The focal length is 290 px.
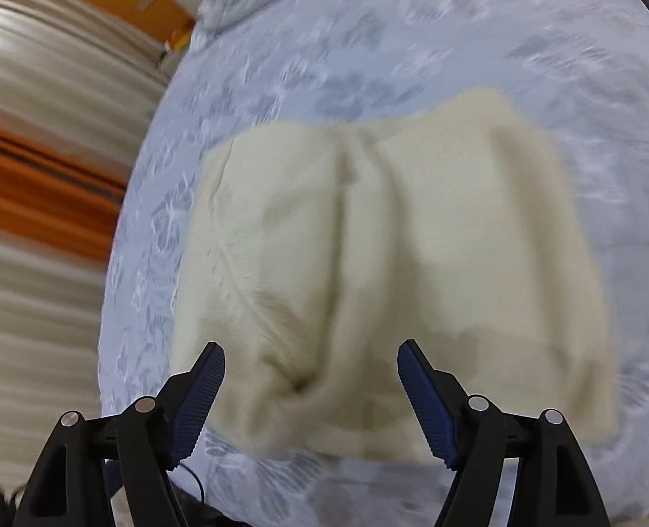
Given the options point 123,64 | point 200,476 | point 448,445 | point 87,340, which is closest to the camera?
point 448,445

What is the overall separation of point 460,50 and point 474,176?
0.198m

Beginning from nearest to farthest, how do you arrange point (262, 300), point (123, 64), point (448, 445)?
point (448, 445) < point (262, 300) < point (123, 64)

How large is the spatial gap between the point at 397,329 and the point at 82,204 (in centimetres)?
143.6

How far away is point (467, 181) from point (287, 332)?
14.9cm

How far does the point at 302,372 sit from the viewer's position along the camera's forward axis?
14.7cm

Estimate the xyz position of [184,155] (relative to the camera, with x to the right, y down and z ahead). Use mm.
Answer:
(-262, -207, 473)

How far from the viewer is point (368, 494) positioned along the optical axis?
0.165 meters

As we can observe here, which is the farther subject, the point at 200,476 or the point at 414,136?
the point at 200,476

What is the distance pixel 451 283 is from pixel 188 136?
55.5 centimetres

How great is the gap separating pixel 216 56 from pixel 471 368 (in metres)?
0.908

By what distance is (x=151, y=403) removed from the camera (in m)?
0.066

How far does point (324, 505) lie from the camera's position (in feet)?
0.582

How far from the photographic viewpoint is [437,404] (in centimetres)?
7.5

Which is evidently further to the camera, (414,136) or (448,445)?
(414,136)

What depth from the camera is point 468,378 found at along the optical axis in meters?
0.143

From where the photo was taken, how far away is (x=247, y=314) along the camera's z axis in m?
0.158

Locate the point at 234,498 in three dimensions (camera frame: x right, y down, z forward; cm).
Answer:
(-9.4, 25.1, 22.1)

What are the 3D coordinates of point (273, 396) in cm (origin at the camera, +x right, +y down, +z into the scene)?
(-2.7, 7.2, 14.2)

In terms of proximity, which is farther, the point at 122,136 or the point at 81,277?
the point at 122,136

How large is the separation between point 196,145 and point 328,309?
1.485 ft

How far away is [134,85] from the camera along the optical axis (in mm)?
1246

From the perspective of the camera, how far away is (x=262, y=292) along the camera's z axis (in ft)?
0.527
